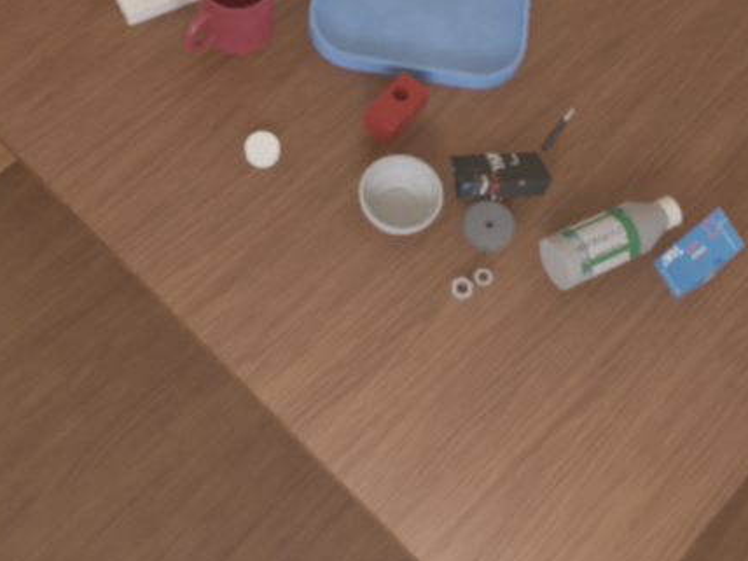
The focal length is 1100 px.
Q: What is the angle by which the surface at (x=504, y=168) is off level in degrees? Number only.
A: 39
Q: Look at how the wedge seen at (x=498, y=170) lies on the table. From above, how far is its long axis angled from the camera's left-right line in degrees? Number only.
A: 6
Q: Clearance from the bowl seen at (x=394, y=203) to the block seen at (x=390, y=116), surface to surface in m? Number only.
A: 0.03
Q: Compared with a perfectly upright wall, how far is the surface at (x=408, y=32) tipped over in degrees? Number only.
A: 90
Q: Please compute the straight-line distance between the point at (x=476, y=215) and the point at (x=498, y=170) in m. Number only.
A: 0.05
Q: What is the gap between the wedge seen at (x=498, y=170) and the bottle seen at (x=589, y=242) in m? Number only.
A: 0.05
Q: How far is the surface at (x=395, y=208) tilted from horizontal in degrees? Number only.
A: 0
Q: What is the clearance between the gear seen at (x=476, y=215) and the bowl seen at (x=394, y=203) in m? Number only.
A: 0.03
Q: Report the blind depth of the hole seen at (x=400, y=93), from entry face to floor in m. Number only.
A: 0.01
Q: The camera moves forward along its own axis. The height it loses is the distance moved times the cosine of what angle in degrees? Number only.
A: 20
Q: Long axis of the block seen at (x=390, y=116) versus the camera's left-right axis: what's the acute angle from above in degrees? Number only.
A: 51
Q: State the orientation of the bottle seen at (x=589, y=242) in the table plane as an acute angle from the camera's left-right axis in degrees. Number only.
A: 26
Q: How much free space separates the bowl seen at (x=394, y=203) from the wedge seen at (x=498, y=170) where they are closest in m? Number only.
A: 0.02
